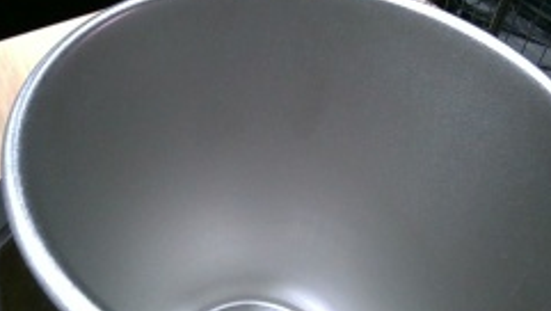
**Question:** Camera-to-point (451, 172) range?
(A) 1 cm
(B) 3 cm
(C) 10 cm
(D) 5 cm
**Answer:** C

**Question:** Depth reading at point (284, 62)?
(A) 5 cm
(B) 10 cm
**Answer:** B

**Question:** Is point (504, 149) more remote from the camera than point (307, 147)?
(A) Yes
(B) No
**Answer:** B

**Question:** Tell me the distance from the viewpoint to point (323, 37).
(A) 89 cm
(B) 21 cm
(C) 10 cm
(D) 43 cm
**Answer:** C

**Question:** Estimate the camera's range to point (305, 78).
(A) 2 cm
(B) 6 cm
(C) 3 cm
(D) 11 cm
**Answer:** D

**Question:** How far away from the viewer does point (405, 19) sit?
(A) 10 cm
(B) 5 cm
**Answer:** A

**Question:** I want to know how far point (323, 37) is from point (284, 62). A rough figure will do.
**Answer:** 1 cm

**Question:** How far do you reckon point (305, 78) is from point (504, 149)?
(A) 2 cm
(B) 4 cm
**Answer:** B

